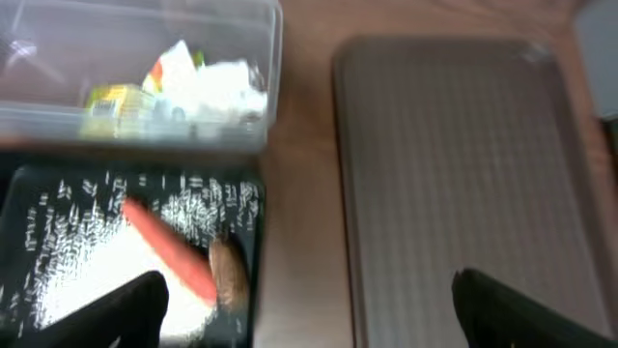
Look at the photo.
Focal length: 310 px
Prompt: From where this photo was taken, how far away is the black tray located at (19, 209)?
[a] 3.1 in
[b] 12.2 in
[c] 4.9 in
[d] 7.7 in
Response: [b]

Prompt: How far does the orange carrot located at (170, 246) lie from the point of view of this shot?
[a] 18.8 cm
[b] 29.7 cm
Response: [b]

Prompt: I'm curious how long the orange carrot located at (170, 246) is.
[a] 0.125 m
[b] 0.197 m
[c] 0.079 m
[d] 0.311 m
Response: [a]

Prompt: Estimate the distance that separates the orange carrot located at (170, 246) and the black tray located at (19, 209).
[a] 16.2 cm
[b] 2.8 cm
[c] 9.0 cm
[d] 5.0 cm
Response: [a]

